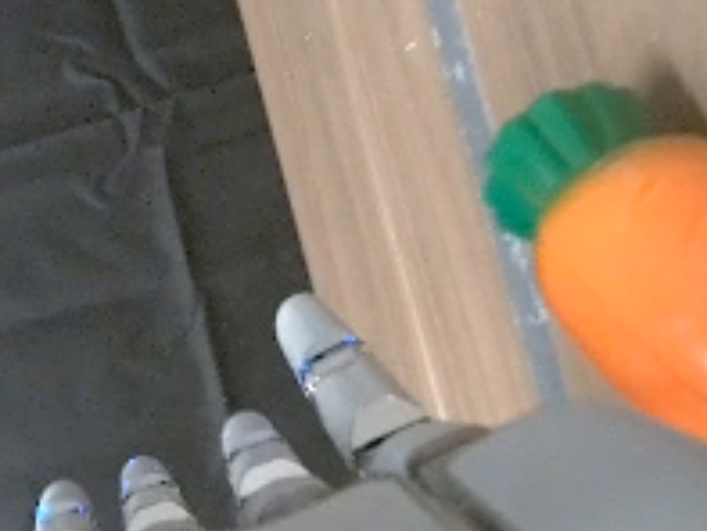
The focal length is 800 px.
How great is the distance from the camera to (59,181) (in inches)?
18.82

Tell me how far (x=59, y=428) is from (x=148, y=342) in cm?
7.3

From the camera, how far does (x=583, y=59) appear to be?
214 mm

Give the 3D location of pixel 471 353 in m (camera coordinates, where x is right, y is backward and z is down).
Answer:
(0.036, -0.311, 0.029)

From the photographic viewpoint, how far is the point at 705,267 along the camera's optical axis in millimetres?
150

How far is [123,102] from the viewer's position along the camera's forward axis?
49.6cm

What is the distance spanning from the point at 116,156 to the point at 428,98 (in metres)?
0.254

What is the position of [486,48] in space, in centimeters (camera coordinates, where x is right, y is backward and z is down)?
(3.0, -25.2, -5.3)

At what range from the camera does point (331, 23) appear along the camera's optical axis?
14.52 inches

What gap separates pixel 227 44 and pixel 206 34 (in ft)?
0.049

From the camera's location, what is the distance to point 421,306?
0.346 m

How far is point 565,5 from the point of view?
216mm

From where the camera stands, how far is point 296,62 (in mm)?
430

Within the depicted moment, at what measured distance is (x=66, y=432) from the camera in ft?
1.483

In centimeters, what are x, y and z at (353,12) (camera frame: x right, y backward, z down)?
(-0.4, -33.9, -8.9)

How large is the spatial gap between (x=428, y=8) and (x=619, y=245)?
0.461 feet
